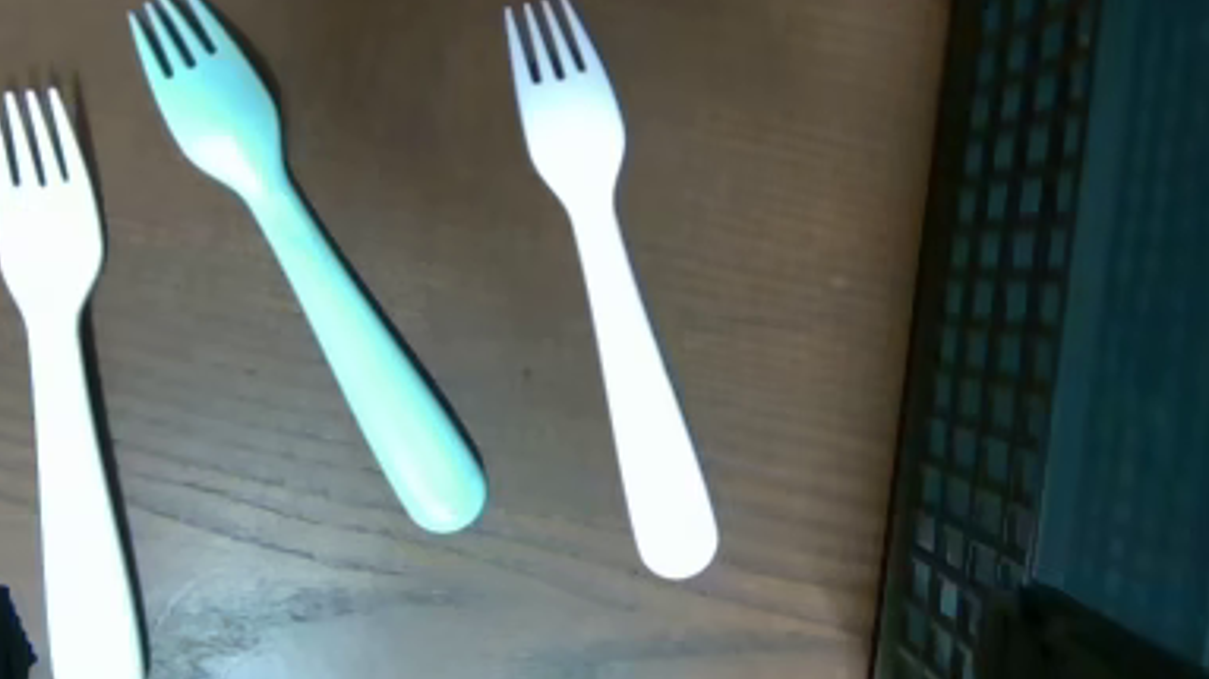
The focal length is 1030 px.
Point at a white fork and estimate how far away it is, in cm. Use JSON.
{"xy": [45, 225], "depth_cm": 26.1}
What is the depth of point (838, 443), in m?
0.28
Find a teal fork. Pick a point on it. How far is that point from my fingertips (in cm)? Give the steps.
Where the fingertips would meet: at (481, 640), depth ~ 9.5 cm
Teal fork: at (206, 83), depth ~ 25.8 cm
Forward = object depth - fingertip depth = 25.8 - 9.5 = 16.3 cm
Right of the fingertips ~ -7.1 cm
Down from the fingertips ~ -8.3 cm
Straight-line distance = sqrt(forward**2 + right**2 + down**2) = sqrt(16.3**2 + (-7.1)**2 + (-8.3)**2) = 19.6 cm
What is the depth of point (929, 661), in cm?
25.4
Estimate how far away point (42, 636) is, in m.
0.27
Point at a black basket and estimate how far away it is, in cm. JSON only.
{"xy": [1194, 443], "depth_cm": 28.9}
